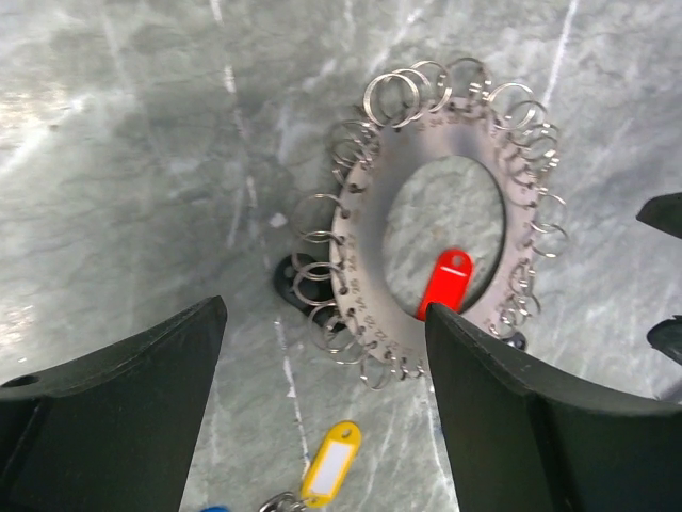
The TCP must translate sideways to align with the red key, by 0.066 meters right.
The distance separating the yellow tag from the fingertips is 0.122 meters.
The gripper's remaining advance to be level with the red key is 0.056 meters.
